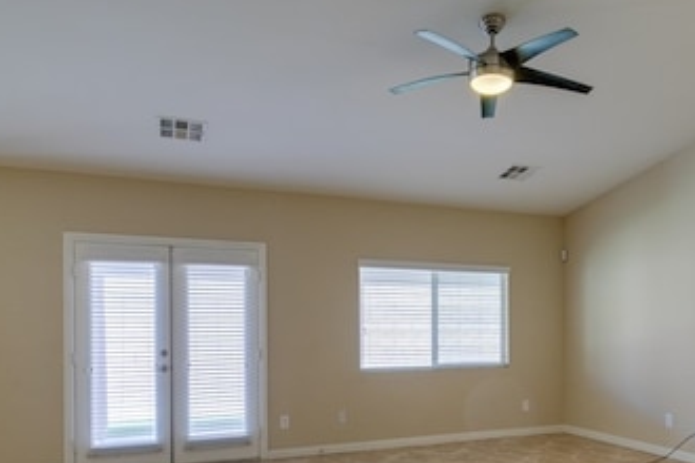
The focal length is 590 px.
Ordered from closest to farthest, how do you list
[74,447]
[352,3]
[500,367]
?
1. [352,3]
2. [74,447]
3. [500,367]

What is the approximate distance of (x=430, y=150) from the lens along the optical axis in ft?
18.0

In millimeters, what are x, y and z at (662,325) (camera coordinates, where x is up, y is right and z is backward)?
(-928, 3181, -5498)

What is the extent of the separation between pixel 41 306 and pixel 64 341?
14.2 inches

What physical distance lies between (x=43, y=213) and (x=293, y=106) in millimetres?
2580

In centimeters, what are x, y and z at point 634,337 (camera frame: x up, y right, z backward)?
(-112, 307, -584)

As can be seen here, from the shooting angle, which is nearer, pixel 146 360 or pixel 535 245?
pixel 146 360

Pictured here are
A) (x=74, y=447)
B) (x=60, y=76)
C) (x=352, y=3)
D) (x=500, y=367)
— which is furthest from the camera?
(x=500, y=367)

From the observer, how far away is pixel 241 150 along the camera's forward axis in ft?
17.8

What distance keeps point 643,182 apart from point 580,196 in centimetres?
79

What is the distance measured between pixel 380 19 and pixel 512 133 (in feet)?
6.52

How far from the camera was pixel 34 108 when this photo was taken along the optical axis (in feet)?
15.5

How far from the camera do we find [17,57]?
4.10 meters

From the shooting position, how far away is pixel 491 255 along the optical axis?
6.94 meters

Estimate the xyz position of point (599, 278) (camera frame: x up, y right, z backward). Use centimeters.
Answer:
(-54, 293, -651)

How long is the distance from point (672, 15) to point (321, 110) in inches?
99.6

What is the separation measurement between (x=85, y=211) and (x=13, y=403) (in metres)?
1.76

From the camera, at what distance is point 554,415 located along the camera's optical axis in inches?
270

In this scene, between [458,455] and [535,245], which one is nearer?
[458,455]

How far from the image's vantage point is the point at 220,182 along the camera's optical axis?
6.09 meters

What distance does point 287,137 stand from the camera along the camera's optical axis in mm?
5198

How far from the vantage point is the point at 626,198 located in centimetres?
620

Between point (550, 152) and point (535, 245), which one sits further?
point (535, 245)
